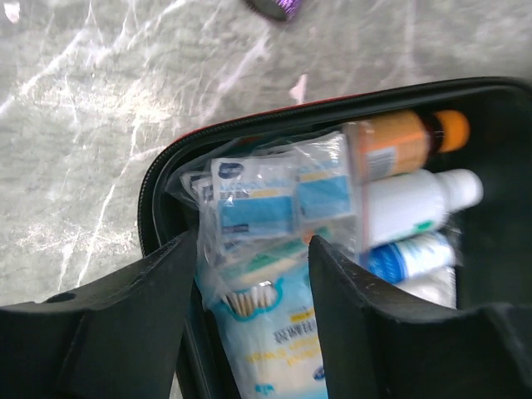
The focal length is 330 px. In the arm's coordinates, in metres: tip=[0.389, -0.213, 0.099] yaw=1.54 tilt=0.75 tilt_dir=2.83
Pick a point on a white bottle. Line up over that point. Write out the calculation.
White bottle: pixel (411, 204)
Where the gripper would land: (236, 219)
Gap right in the image ≈ 0.113 m
Gap up in the image ≈ 0.006 m
Image right, in the arm's axes = (cos(yaw), sin(yaw)) = (cos(1.54), sin(1.54)) = (0.031, 1.000)
Image up, in the arm's axes = (-sin(yaw), cos(yaw)) = (-1.000, 0.031)
Move = gap right · image right + gap up · image up = 0.113 · (0.031, 1.000) + 0.006 · (-1.000, 0.031) = (-0.002, 0.113) m
New position = tip + move = (0.389, -0.213) + (-0.002, 0.113) = (0.387, -0.100) m
Length of the move = √((-0.002)² + 0.113²) = 0.113 m
Lined up before the move (within 0.02 m)? 0.113 ≥ 0.02, so no
